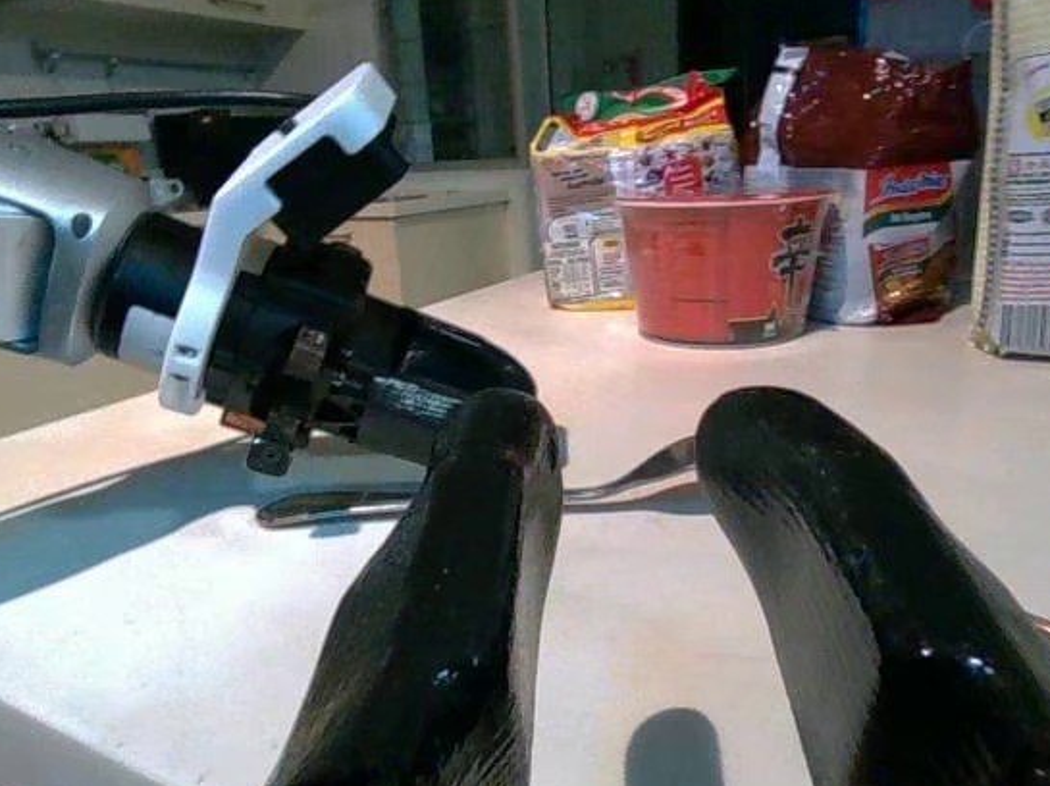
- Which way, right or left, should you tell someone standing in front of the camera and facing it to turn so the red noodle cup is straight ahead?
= left
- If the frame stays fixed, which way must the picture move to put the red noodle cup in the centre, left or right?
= left
